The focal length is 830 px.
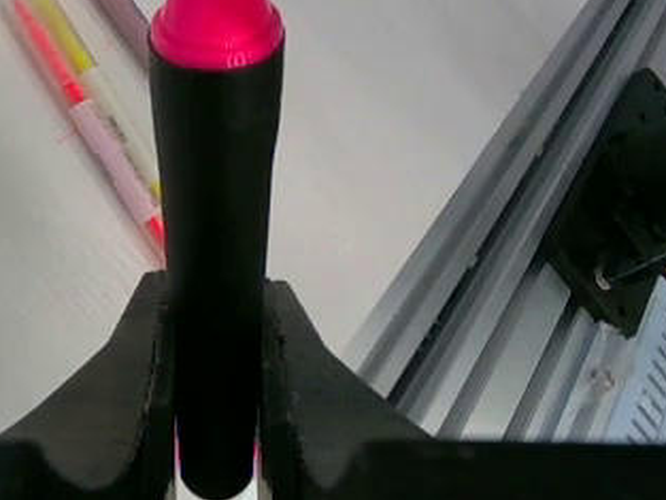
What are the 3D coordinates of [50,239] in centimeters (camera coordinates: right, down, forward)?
(-9.5, -0.3, 27.0)

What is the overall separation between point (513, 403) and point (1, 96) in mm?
259

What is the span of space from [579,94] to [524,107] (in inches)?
2.57

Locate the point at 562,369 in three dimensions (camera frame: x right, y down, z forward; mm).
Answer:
(110, 57, 420)

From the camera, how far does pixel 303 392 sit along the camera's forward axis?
0.316ft

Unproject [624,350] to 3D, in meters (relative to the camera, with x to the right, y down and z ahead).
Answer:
(0.150, 0.051, 0.452)

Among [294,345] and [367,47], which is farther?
[367,47]

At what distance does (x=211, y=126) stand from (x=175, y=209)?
0.014 metres

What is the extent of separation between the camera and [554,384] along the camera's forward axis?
0.413m

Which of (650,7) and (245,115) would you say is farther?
(650,7)

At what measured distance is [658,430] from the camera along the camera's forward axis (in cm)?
45.1

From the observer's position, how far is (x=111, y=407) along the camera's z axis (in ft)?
0.287

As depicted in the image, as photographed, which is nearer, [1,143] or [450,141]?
[1,143]

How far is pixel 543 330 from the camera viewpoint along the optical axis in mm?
421

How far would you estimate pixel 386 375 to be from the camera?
350 mm

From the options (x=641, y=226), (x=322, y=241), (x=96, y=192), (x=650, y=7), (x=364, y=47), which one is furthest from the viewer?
(x=650, y=7)

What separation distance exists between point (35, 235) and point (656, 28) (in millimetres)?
500

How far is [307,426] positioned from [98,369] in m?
0.029

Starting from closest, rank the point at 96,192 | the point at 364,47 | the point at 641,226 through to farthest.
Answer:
the point at 96,192
the point at 364,47
the point at 641,226

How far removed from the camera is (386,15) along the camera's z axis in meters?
0.421

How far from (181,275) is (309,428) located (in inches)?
1.33

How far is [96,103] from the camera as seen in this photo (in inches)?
11.42

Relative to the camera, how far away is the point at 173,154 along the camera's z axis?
0.099 meters
